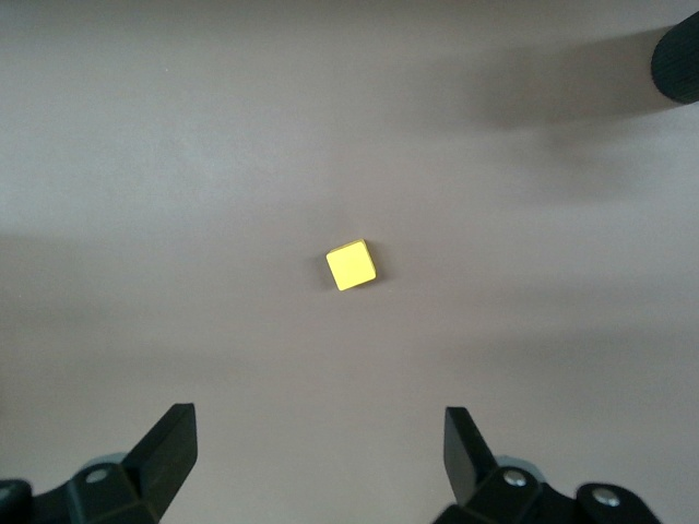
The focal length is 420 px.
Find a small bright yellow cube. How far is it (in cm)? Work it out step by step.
Location: (351, 262)
Endpoints: (332, 272), (370, 257)
Size in pixels = sqrt((370 - 332)^2 + (272 - 257)^2) = 41 px
Physical size ≈ 5.1 cm
Distance from the camera = focal length * physical size / size in pixels = 420 * 5.1 / 41 = 52.2 cm
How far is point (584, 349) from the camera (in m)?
0.570
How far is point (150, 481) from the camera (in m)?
0.117
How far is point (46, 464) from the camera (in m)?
0.656
